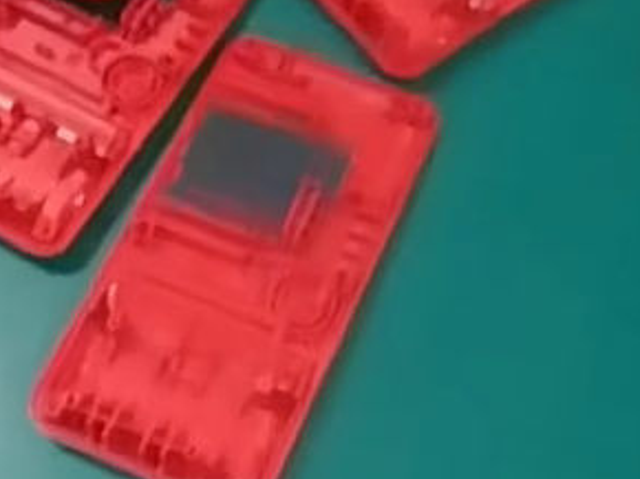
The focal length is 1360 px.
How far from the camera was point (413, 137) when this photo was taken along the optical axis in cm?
35.8

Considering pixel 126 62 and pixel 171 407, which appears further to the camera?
pixel 126 62

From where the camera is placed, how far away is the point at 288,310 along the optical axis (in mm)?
336

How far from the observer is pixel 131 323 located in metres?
0.335

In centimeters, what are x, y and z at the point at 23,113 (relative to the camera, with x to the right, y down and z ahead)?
(-8.0, -3.4, 36.2)

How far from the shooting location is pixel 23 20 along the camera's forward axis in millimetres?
370

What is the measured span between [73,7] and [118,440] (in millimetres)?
124

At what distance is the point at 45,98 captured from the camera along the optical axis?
364 mm

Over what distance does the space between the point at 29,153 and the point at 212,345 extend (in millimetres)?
74

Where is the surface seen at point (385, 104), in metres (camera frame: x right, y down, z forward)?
(0.017, -0.036, 0.363)

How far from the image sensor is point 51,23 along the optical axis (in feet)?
1.213

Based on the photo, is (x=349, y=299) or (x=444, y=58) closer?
(x=349, y=299)

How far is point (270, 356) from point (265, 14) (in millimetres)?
103

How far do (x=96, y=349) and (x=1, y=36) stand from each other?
9.6cm

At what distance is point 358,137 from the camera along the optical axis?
35.6 cm

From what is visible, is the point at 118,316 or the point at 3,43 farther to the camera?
the point at 3,43

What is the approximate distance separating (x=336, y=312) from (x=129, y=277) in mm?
53

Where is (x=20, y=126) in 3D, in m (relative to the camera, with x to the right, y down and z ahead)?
(-0.080, -0.030, 0.360)

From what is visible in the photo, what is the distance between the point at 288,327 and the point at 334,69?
7.8 centimetres

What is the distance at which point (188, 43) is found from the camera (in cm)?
36.9

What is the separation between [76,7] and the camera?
368 mm
